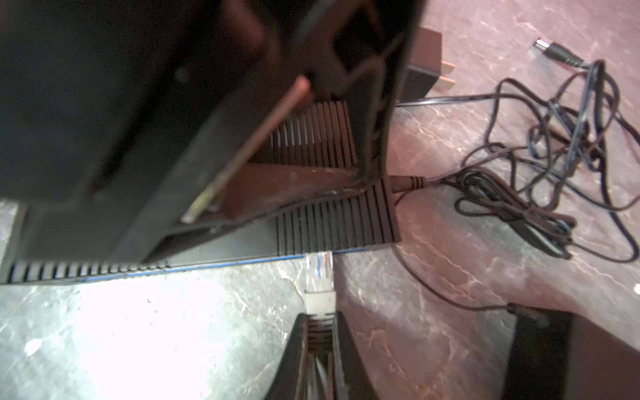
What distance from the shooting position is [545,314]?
0.10 metres

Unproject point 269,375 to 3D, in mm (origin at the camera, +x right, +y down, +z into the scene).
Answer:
(-20, 73, 97)

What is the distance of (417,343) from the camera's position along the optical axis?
0.11 meters

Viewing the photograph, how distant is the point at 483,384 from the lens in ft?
0.35

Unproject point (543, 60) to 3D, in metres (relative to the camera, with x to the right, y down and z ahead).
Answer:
(0.177, -0.097, 0.174)

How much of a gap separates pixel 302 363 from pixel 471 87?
18.6 centimetres

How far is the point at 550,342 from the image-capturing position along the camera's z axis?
9.8 cm

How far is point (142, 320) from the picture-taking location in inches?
3.81

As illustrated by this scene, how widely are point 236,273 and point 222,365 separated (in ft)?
0.11

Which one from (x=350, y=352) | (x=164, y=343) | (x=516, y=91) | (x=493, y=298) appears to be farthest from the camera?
(x=516, y=91)

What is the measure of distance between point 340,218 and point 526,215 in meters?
0.10

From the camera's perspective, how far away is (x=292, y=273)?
10.9 centimetres

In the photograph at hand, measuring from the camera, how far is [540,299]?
0.12 meters

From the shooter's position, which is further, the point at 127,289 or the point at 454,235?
the point at 454,235

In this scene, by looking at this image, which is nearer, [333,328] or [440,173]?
[333,328]

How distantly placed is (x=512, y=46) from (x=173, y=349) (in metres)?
0.28

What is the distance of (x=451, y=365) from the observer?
0.11m
